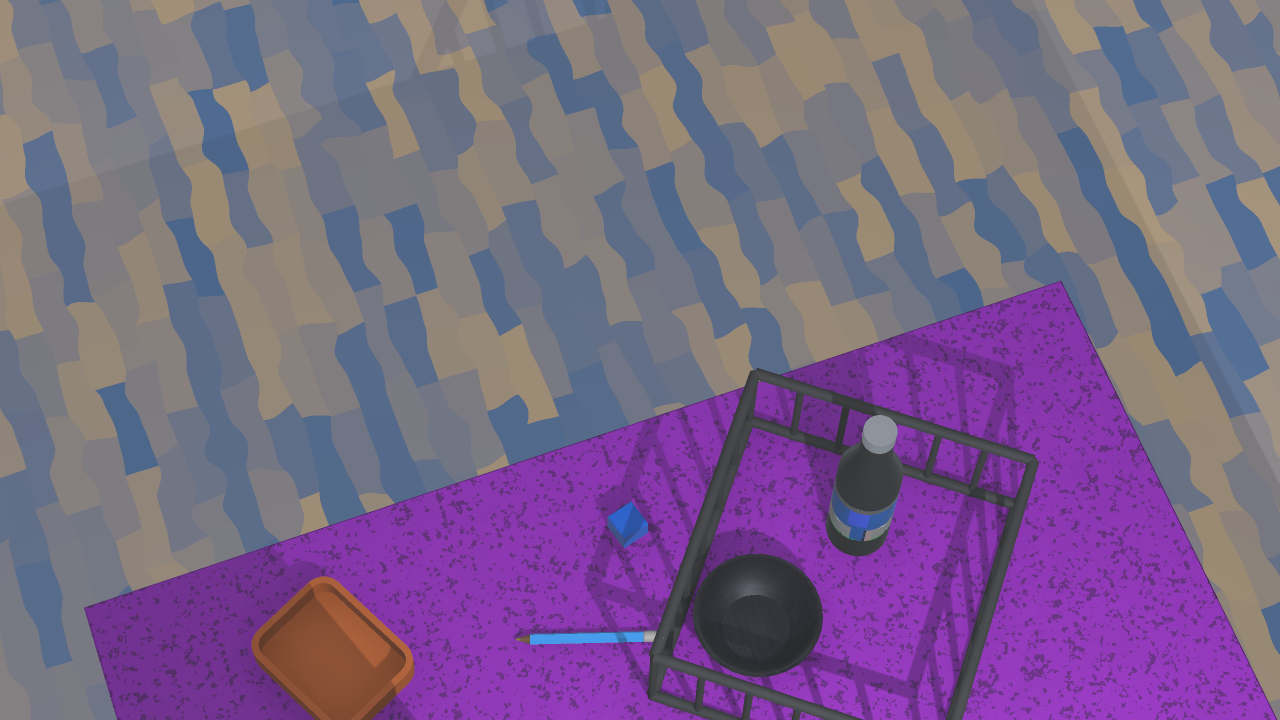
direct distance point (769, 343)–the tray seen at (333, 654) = 1.09 metres
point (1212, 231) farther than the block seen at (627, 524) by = 0.99 metres
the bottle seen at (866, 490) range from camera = 2.33 metres
